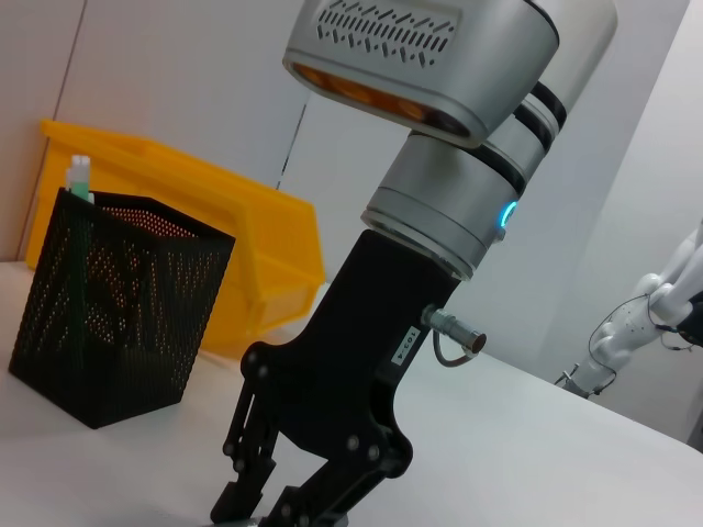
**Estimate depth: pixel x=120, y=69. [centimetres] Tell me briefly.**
Approximately 58.8 centimetres.

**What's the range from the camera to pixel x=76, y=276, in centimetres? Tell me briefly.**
35.4 centimetres or so.

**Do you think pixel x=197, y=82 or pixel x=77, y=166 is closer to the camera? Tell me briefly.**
Pixel x=77, y=166 is nearer the lens.

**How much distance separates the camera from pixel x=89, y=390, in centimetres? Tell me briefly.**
It's 35.4 centimetres away.

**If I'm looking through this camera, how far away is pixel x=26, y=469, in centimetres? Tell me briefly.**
About 30.5 centimetres from the camera.

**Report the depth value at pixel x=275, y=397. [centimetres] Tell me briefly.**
That's 27.2 centimetres.

